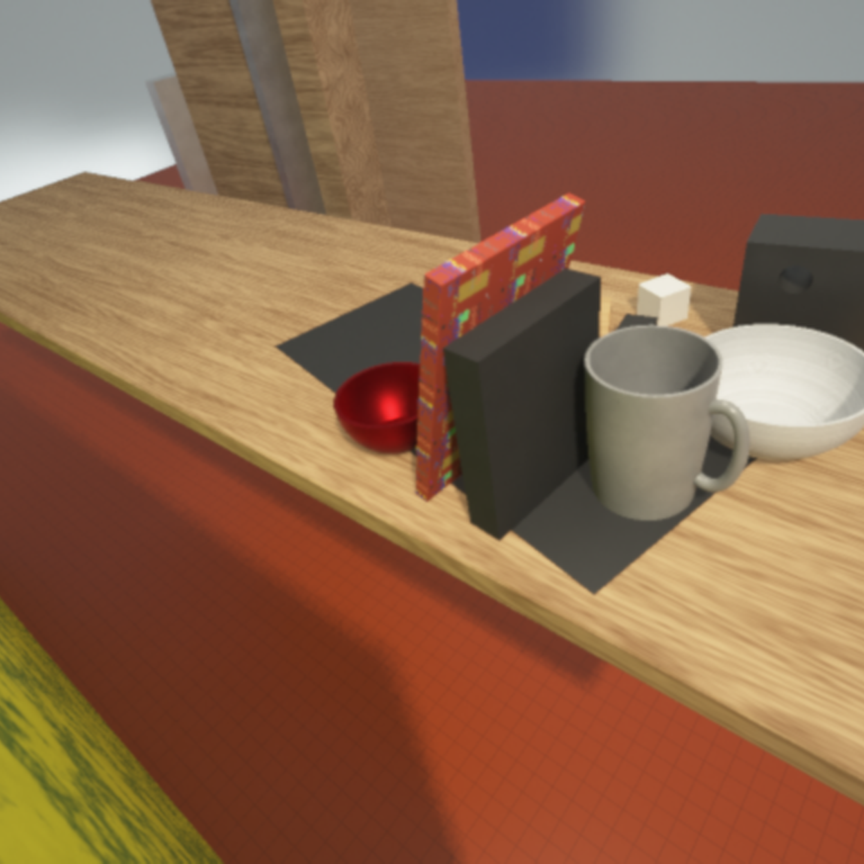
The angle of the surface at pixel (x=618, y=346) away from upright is 1°.
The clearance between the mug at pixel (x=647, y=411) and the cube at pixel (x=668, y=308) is 8 inches.
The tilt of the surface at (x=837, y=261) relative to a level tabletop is 90°.
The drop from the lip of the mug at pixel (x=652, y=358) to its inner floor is 5 inches.
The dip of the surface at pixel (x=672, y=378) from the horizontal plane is 88°.
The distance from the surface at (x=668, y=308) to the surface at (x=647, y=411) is 13 inches.
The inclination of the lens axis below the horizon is 38°.
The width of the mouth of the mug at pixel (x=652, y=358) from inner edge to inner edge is 3 inches.
